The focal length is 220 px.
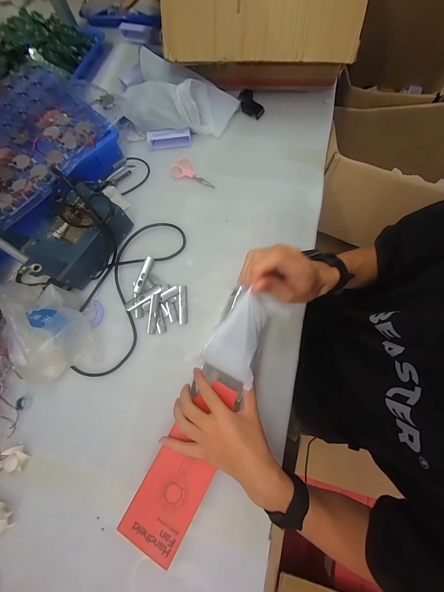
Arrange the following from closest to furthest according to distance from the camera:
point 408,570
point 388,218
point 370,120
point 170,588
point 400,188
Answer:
point 408,570 < point 170,588 < point 400,188 < point 388,218 < point 370,120

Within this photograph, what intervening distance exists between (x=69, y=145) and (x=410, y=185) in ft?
2.26

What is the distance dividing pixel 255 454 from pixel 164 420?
179 mm

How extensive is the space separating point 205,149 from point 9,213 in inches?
16.31

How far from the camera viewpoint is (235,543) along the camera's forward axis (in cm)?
34.8

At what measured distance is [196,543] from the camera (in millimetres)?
348

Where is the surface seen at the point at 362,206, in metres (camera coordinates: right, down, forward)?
(0.327, -0.208, 0.513)

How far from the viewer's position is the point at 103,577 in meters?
0.34

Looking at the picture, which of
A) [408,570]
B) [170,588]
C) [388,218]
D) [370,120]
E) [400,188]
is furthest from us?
[370,120]

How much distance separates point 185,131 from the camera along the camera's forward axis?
0.51m

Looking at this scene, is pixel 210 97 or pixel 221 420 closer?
pixel 221 420

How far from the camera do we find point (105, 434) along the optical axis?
38.8 centimetres

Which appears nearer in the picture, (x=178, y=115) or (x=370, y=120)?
(x=178, y=115)

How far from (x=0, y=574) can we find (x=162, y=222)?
2.123 ft

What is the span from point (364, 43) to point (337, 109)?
1.424ft

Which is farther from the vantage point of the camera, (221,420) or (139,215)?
(139,215)

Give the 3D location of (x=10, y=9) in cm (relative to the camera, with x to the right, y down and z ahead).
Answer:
(-64.3, -87.0, 66.9)

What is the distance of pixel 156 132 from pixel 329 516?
0.75 m

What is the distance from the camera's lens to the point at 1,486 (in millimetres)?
375

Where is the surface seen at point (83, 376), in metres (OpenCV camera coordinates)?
(-0.260, 0.151, 0.413)

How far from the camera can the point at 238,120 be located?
1.760ft

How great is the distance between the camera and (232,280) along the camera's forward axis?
17.77 inches

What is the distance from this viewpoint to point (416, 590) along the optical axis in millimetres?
234
